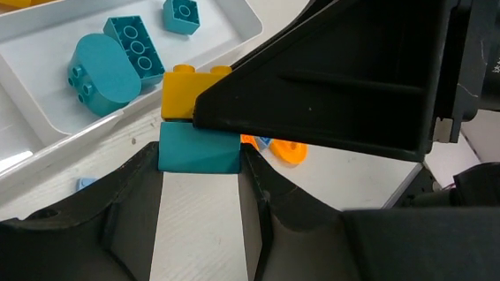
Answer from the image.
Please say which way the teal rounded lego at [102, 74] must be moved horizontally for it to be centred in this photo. right
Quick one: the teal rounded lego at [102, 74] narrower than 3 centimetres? no
